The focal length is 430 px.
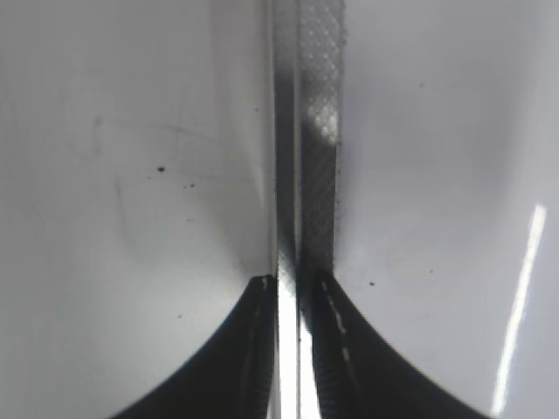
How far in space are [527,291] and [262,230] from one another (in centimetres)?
8.3

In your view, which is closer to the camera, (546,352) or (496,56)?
(496,56)

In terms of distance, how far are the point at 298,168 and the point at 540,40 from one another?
0.066 meters

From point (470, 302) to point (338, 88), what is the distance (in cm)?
7.8

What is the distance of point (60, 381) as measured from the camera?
0.136 m

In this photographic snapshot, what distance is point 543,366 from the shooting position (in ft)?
0.469

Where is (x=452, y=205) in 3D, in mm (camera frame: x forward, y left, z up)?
(119, -48, -3)

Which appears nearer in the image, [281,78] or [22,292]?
[281,78]

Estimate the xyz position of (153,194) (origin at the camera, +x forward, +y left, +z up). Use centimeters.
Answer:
(11.6, 3.4, 0.0)

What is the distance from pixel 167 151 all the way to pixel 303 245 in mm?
44

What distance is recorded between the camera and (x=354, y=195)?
114 mm

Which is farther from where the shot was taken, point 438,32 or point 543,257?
point 543,257

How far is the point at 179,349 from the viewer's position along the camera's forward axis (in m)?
0.134

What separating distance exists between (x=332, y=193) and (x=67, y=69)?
0.233 ft

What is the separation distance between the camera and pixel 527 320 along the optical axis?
136 mm

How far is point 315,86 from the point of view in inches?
4.01

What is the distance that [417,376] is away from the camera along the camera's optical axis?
7.2 cm

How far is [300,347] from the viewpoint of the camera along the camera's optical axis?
130 mm

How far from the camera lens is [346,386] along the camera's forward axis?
69 millimetres

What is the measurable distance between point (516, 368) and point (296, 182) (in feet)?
0.330

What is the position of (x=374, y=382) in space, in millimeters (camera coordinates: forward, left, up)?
(70, -15, -30)
